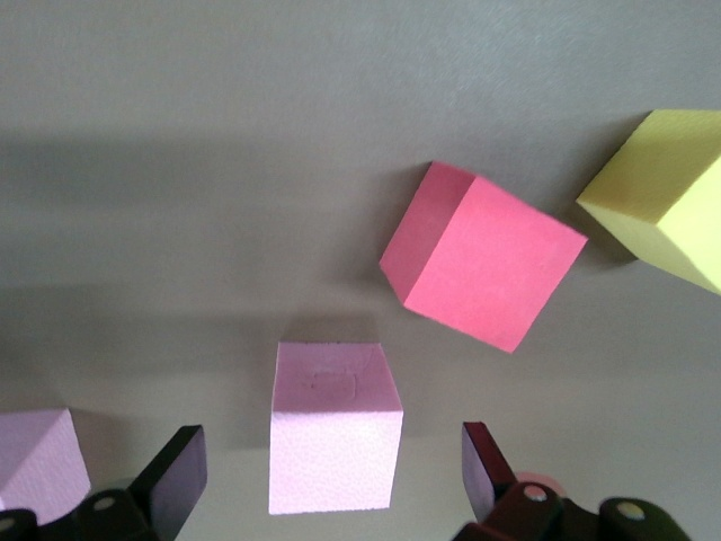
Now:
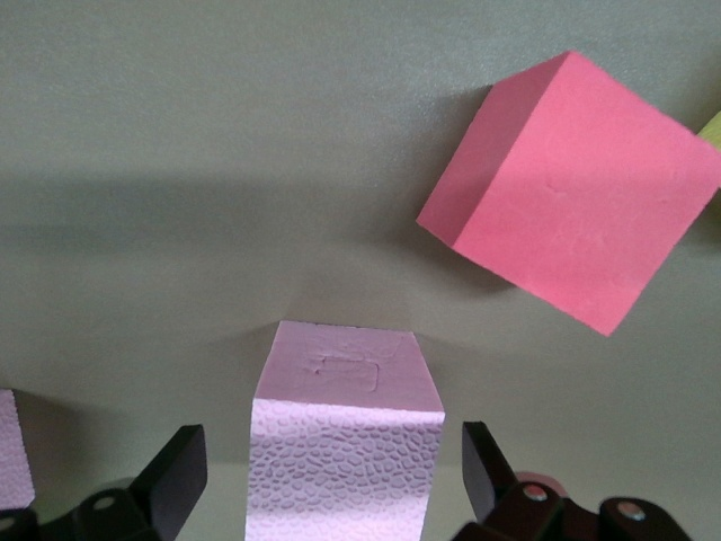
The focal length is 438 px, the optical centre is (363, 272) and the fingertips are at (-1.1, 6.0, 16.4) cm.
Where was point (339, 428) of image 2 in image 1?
[332, 427]
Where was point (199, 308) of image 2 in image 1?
[214, 337]
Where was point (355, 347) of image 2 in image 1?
[337, 362]
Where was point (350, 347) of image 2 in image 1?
[334, 362]
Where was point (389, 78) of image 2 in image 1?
[352, 159]
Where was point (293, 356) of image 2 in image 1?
[293, 374]
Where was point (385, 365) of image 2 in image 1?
[361, 375]
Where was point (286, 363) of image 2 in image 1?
[289, 380]
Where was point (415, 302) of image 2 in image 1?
[380, 321]
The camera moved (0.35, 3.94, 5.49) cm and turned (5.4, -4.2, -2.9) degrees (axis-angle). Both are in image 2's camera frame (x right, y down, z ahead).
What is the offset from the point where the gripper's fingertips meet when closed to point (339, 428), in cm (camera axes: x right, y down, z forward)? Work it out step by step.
Same point in image 1: (332, 427)
Lens distortion: small
Without the rotation = (332, 427) rotated by (-5.4, 4.2, 2.9) degrees = (354, 474)
Disparity in y = 474 - 428 = 46 px
Pixels from centre = 474 - 272 = 202 px
Depth = (focal length * move down - pixels from centre * move ahead) / disparity = (438 * 3.94 - 202 * 5.49) / 46 = (1725.72 - 1108.98) / 46 = 616.74 / 46 = 13.4 cm
Right of the camera = (x - centre x) * depth / focal length = (339 - 363) * 13.4 / 438 = -0.7 cm
Down from the camera = (y - centre y) * depth / focal length = (428 - 272) * 13.4 / 438 = 4.8 cm
Offset = (right, down, depth) - fingertips = (-0.7, 4.8, 13.4) - (-1.1, 6.0, 16.4) = (0.4, -1.2, -3.0) cm
Would the fingertips close on that exact spot? maybe
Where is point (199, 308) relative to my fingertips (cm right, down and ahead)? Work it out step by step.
Same point in image 1: (214, 337)
Lens distortion: small
Without the rotation = (214, 337) rotated by (-5.4, 4.2, 2.9) degrees = (243, 371)
Disparity in y = 371 - 308 = 63 px
Pixels from centre = 371 - 272 = 99 px
Depth = (focal length * move down - pixels from centre * move ahead) / disparity = (438 * 3.94 - 99 * 5.49) / 63 = (1725.72 - 543.51) / 63 = 1182.21 / 63 = 18.8 cm
Right of the camera = (x - centre x) * depth / focal length = (199 - 363) * 18.8 / 438 = -7.0 cm
Down from the camera = (y - centre y) * depth / focal length = (308 - 272) * 18.8 / 438 = 1.5 cm
Offset = (right, down, depth) - fingertips = (-7.0, 1.5, 18.8) - (-1.1, 6.0, 16.4) = (-5.9, -4.5, 2.4) cm
Would the fingertips close on that exact spot? no
